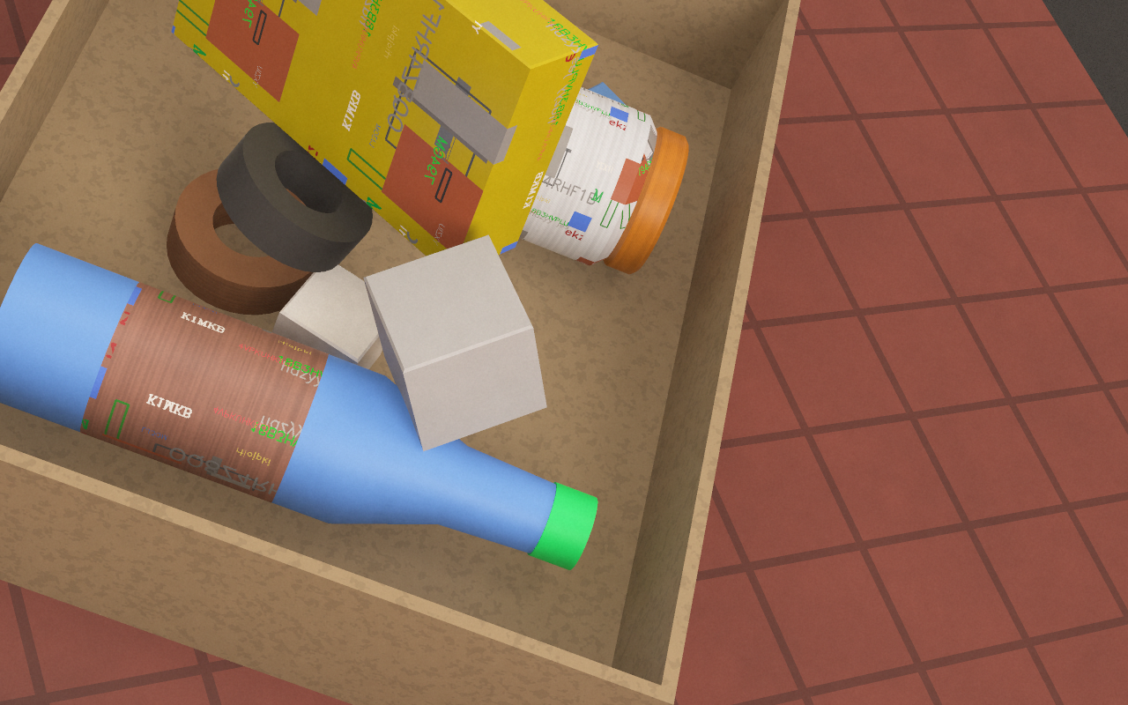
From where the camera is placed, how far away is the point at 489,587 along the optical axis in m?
0.77

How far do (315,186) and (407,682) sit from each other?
212mm

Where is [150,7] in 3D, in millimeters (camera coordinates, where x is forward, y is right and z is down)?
(888, -186, -155)

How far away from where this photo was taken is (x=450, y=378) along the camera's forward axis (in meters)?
0.71

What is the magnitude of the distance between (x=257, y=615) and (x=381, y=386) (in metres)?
0.10

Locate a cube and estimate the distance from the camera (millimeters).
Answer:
(456, 342), 702 millimeters

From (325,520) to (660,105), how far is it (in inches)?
12.62

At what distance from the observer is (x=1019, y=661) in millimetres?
844

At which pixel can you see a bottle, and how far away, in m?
[256,411], 0.716 m

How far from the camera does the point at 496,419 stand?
28.93 inches

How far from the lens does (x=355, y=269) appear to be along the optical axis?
0.84m

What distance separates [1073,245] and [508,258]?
0.32m

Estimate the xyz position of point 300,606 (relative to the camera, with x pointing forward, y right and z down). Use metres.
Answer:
(0.681, -0.091, 0.088)

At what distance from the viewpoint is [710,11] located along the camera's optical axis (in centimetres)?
95.6

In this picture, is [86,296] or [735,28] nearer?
[86,296]

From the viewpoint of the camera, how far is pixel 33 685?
0.69m

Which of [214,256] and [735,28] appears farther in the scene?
[735,28]

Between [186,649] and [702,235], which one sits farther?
[702,235]

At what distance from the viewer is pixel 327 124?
77.1 centimetres
